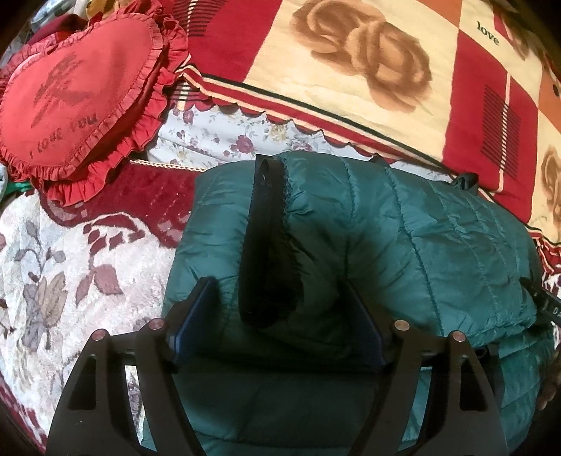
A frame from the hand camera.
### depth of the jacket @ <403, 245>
11.5 centimetres.

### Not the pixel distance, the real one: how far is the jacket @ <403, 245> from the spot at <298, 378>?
9.6 centimetres.

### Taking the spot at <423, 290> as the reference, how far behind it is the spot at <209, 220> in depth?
4.2 centimetres.

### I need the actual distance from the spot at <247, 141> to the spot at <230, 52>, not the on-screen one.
13.2 centimetres.

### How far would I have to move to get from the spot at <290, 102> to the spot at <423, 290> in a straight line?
23.9 centimetres.

